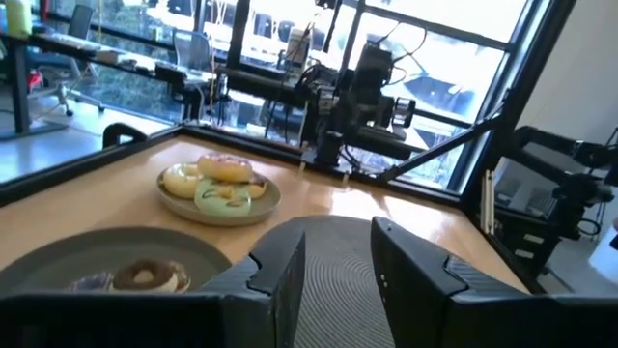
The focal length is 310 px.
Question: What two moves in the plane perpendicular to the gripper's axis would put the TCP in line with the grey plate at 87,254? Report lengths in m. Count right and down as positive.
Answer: -0.238, 0.125

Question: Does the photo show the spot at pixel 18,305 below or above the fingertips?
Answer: Below

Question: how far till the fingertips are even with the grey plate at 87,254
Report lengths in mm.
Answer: 170

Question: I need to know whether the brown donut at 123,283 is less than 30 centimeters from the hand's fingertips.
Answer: Yep

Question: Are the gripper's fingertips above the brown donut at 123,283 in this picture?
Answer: Yep

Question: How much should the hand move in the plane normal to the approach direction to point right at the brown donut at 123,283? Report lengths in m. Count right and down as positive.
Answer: -0.169, 0.117

